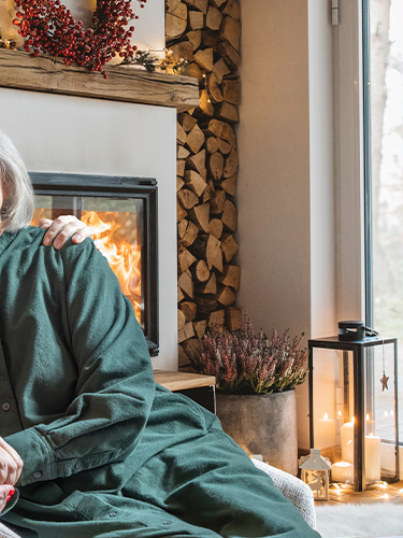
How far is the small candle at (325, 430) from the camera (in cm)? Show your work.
Edges: (325, 412), (325, 448)
True size ≈ 15.4 cm
Size in pixels = 448 - 412 = 36 px
Focal length ≈ 750 px
Distance = focal length * true size / size in pixels = 750 * 15.4 / 36 = 320.8 cm
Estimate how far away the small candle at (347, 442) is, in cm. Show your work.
Edges: (347, 422), (347, 462)
True size ≈ 17.3 cm
Size in pixels = 462 - 422 = 40 px
Distance = focal length * true size / size in pixels = 750 * 17.3 / 40 = 324.4 cm
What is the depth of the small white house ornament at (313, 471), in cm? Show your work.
Edges: (319, 449), (314, 499)
True size ≈ 20.8 cm
Size in pixels = sqrt((319 - 314)^2 + (499 - 449)^2) = 50 px
Distance = focal length * true size / size in pixels = 750 * 20.8 / 50 = 312.0 cm
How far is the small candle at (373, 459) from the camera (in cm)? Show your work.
Edges: (372, 434), (372, 483)
True size ≈ 21.0 cm
Size in pixels = 483 - 434 = 49 px
Distance = focal length * true size / size in pixels = 750 * 21.0 / 49 = 321.4 cm
